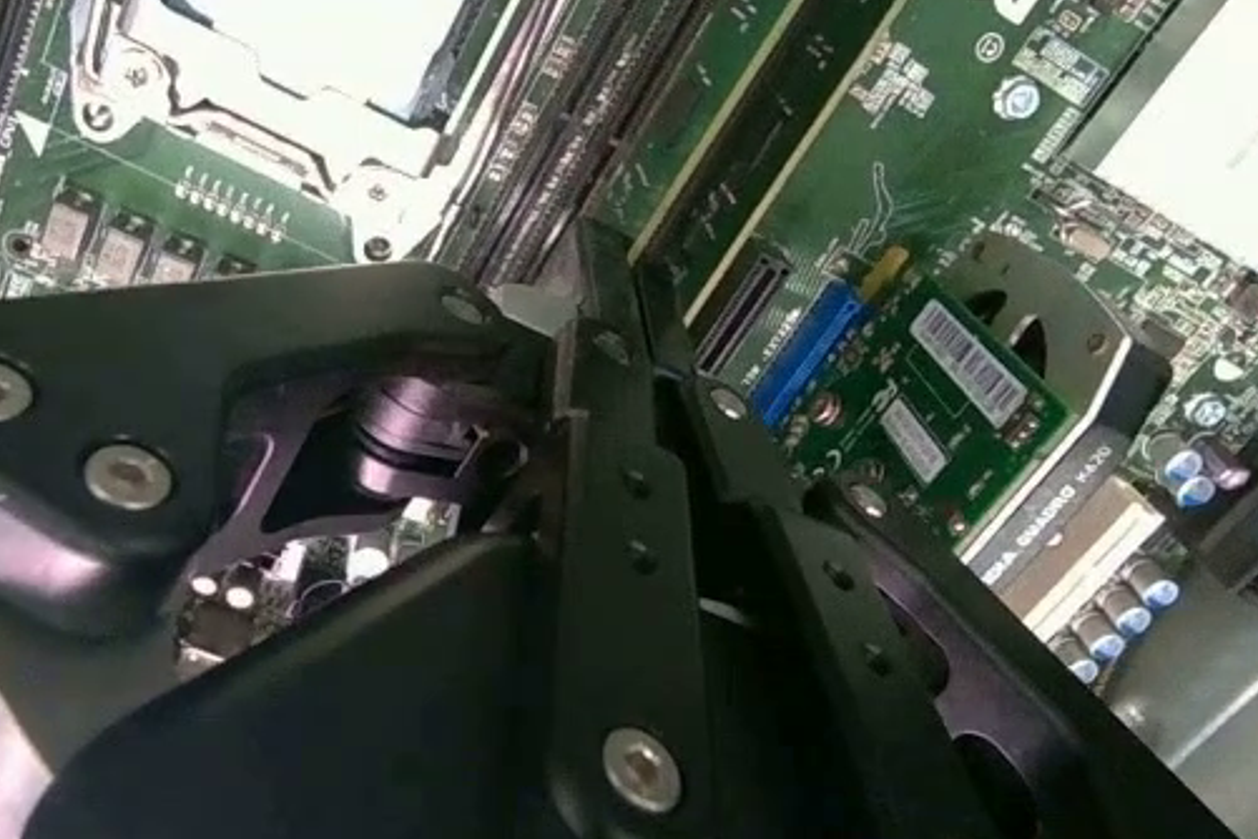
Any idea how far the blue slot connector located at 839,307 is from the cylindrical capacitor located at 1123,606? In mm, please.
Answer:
113 millimeters
